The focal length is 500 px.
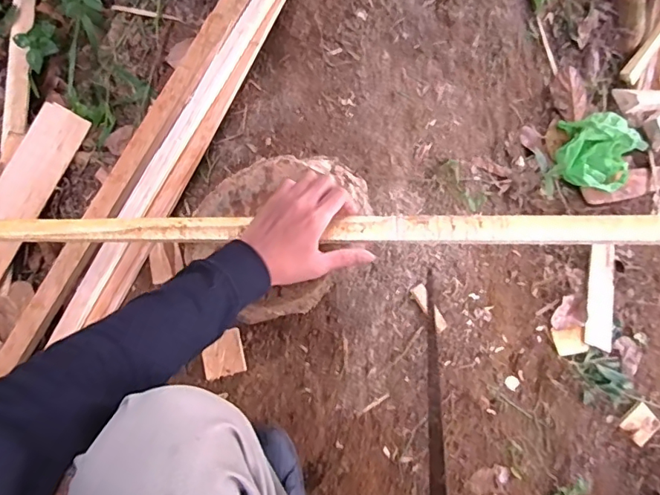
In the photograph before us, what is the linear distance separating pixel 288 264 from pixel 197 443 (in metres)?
0.23

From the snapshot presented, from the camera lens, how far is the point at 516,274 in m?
0.89

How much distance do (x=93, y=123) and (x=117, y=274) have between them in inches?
11.58

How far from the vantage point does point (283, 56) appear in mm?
799

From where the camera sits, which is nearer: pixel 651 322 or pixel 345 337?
pixel 345 337

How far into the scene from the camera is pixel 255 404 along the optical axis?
70.0cm

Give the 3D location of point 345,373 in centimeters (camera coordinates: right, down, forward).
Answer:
(2.1, 17.8, 72.6)

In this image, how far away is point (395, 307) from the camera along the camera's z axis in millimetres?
755

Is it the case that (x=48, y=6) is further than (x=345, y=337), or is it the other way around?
(x=48, y=6)

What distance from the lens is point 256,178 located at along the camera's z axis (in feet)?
1.98

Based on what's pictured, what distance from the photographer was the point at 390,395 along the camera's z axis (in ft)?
2.44

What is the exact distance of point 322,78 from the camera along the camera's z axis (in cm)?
79.8

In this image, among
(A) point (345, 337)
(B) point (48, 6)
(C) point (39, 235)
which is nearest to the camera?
(C) point (39, 235)

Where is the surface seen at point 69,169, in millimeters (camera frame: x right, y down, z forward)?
(-455, -137, 852)

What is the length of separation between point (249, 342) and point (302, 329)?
0.08 m

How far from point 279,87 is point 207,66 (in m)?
0.12

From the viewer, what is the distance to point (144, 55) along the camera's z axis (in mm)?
828

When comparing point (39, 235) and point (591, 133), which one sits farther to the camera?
point (591, 133)

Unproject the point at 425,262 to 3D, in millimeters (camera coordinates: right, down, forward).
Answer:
(144, 22, 778)

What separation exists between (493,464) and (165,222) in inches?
24.55

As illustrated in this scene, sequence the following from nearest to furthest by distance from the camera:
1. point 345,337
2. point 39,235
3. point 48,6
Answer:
point 39,235 → point 345,337 → point 48,6

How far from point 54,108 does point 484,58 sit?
75.2 centimetres

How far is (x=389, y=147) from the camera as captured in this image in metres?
0.80
